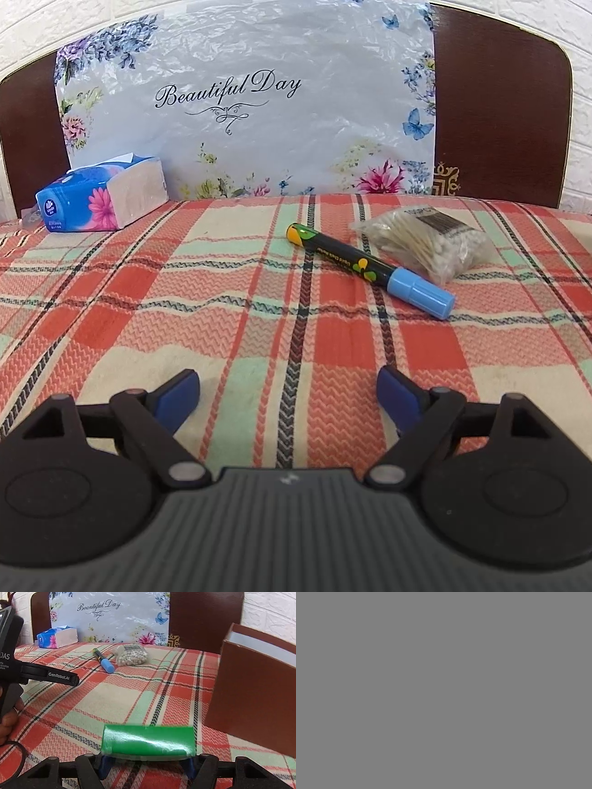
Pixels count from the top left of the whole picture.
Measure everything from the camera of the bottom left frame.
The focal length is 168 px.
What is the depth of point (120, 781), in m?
0.136
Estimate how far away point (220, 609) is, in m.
0.380
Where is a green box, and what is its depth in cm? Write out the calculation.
Position in the image: (148, 741)
Endpoints: (101, 741), (195, 744)
Size in pixels = √((195 − 101)² + (744 − 741)²) = 94 px
True size ≈ 5.7 cm
Depth = focal length × true size ÷ size in pixels = 168 × 5.7 ÷ 94 = 10.2 cm
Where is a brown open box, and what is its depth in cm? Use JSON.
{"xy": [266, 693], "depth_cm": 13.5}
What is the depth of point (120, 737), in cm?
9.8
